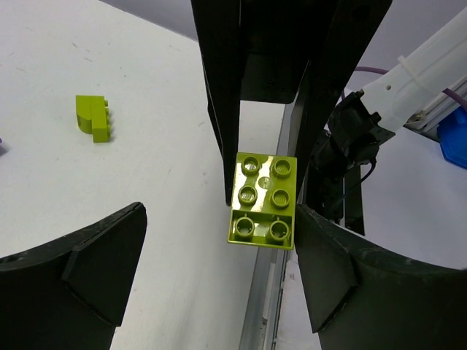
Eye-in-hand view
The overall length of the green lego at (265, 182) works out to 4.7 centimetres.
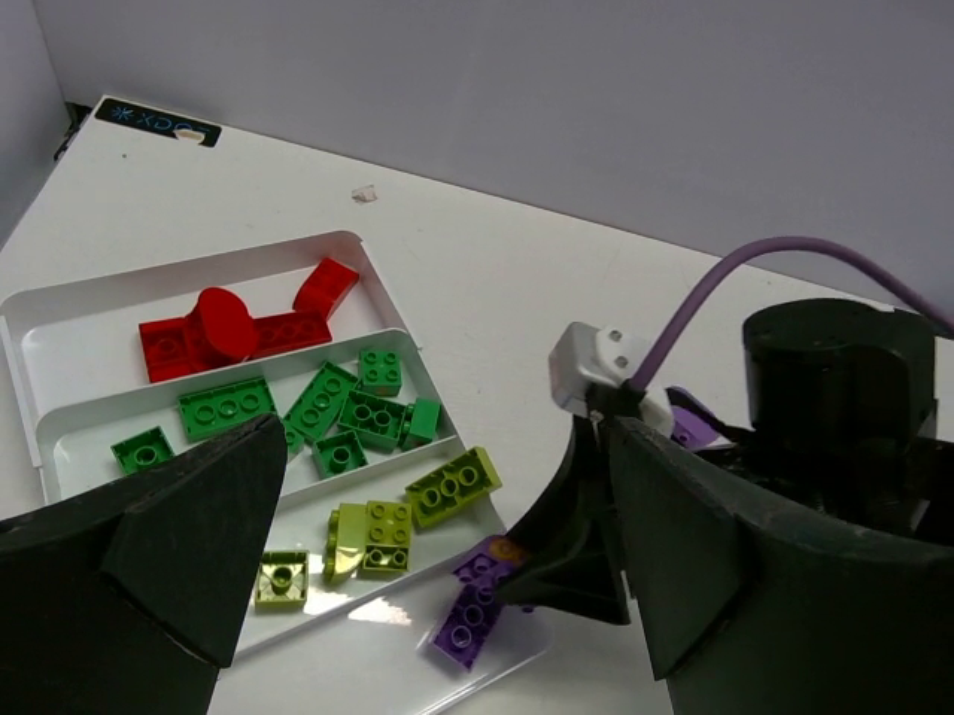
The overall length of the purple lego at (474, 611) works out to 4.9 centimetres.
